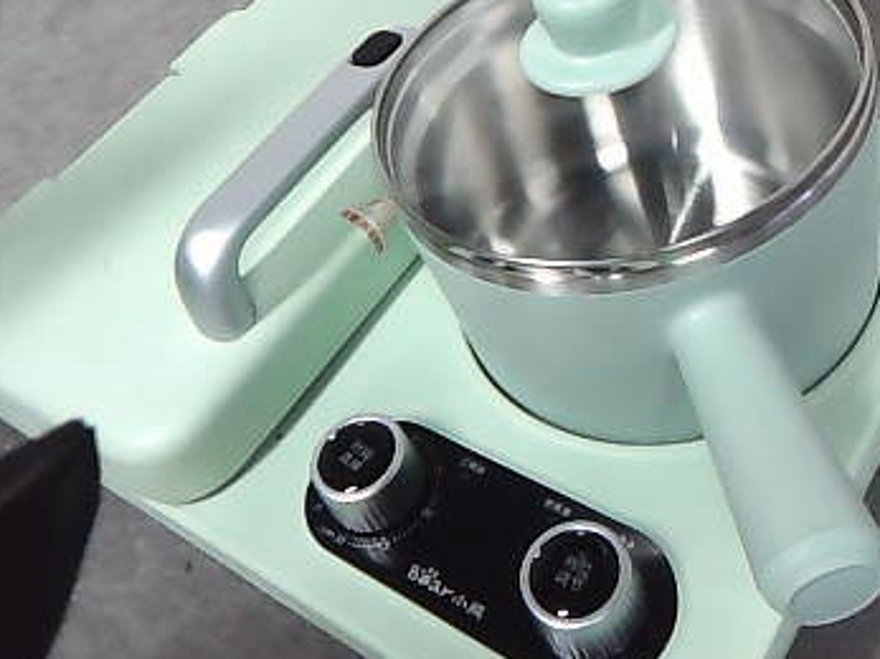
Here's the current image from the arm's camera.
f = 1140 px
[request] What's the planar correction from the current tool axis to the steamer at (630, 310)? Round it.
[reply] Move the gripper 3 centimetres right and 8 centimetres down.
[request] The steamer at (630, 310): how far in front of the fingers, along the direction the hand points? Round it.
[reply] Roughly 18 centimetres.
